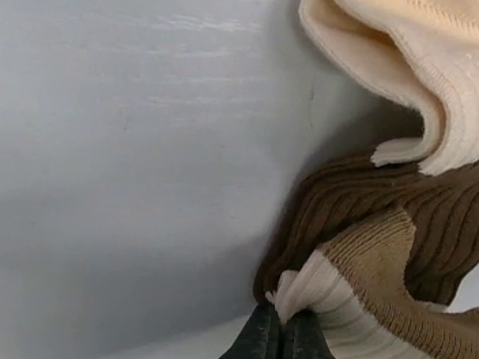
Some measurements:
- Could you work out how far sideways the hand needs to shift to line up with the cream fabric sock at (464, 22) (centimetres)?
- Right by 4.0 cm.
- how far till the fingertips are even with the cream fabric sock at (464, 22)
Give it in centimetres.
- 3.1 cm.
